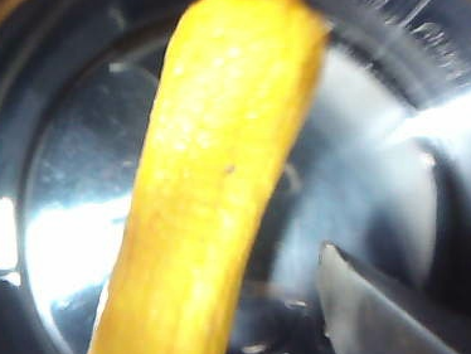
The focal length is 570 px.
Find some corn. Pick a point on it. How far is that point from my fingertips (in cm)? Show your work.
Where the fingertips would meet: pixel (153, 256), depth ~ 13.4 cm
Corn: pixel (214, 212), depth ~ 12.6 cm
Forward = object depth - fingertip depth = 12.6 - 13.4 = -0.8 cm
Right of the fingertips ~ 1.4 cm
Down from the fingertips ~ -1.1 cm
Distance = sqrt(forward**2 + right**2 + down**2) = sqrt((-0.8)**2 + 1.4**2 + (-1.1)**2) = 2.0 cm
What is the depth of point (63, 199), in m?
0.19
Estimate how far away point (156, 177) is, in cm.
13.2
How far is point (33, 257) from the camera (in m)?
0.19
